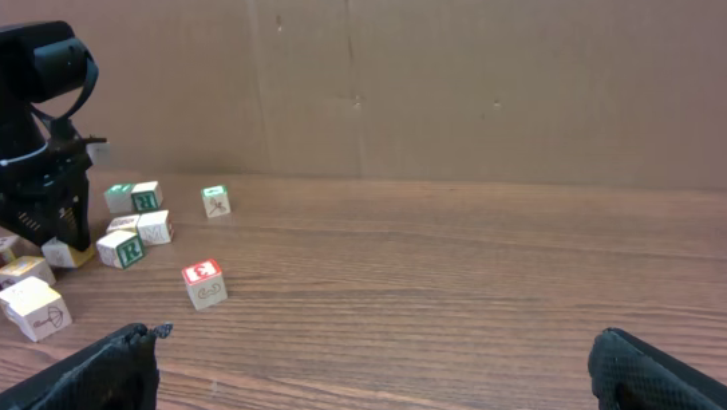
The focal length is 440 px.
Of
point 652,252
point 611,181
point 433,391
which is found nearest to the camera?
point 433,391

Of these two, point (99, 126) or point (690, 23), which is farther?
point (99, 126)

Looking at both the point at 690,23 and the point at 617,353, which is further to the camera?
the point at 690,23

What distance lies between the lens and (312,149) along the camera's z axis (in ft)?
2.17

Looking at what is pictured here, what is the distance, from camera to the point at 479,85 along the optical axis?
21.79 inches

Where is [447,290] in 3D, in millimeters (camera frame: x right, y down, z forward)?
(79, 79, 406)

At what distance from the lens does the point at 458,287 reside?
408 millimetres

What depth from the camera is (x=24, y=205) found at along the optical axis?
43.0cm

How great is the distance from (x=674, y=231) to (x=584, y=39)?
24.3 cm

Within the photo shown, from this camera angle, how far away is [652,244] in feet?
1.45

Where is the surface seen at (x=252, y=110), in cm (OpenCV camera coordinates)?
(-16.7, -14.3, 65.9)

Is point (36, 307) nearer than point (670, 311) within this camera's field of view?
No

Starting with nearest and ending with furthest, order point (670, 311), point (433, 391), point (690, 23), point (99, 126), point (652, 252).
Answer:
point (433, 391) < point (670, 311) < point (652, 252) < point (690, 23) < point (99, 126)

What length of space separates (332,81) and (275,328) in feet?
1.18

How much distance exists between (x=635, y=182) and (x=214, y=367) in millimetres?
543

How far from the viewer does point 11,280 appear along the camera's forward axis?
43.4 cm

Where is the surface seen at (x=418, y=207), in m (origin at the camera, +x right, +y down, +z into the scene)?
(0.072, 0.002, 0.561)

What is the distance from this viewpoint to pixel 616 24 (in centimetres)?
48.0

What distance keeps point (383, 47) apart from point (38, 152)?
0.40m

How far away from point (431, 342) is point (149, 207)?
44.3 centimetres

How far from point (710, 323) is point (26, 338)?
57.8cm

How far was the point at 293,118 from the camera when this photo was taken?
64.6cm

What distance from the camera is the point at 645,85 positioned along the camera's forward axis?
1.642 ft
